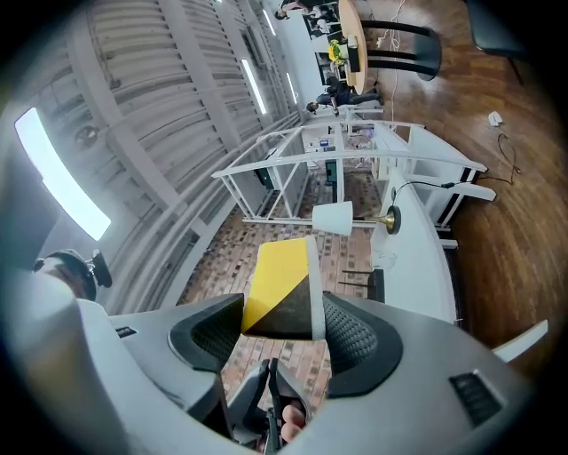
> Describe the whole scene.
The view is a sideways, wide-angle look at an indoor workspace, with a gripper holding a small object in the foreground. Beyond it are a white-framed structure, a lamp with a white shade, and brick-patterned and wooden surfaces. Bright lights hang from a pale ceiling, and a table and people can be seen in the background.
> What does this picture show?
A gripper holds a small block-like object in a large indoor room, with a wall lamp, a white frame structure and a wooden floor behind it.
> What's the 3D distance the point at x=293, y=216 to the block at x=280, y=284? A rough figure will do. Tell me briefly.
I'd say 1.4 metres.
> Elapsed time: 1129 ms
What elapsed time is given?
1129 ms
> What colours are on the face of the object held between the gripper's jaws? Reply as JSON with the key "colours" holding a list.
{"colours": ["yellow", "black"]}
> Who's farther from the camera here, the point at x=296, y=213 or the block at x=280, y=284? Tell me briefly.
The point at x=296, y=213 is deeper.
